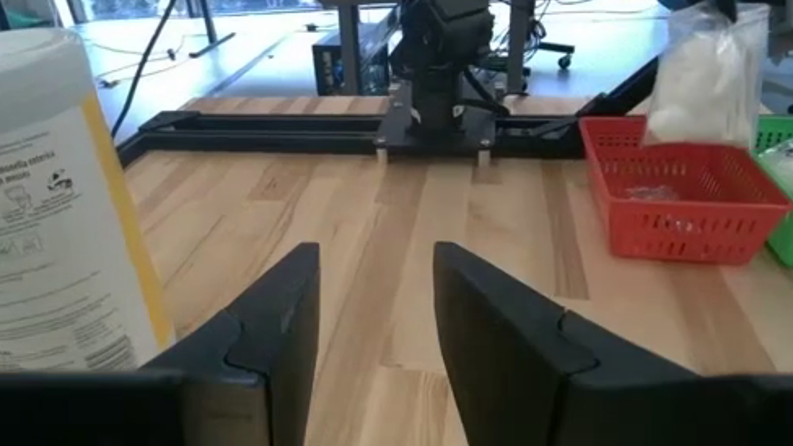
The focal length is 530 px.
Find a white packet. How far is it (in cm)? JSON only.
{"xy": [707, 95], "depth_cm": 33.5}
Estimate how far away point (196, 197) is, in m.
0.549
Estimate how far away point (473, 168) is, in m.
0.546
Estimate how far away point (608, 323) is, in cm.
33.9
